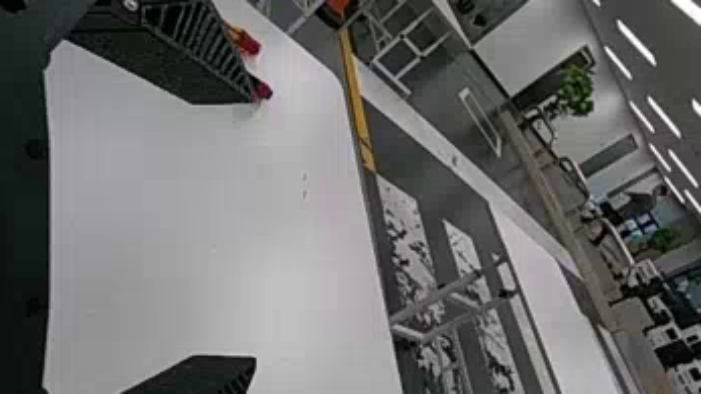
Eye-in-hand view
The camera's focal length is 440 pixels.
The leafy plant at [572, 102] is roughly 2.0 feet across.
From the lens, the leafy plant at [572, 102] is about 25.1 feet away.
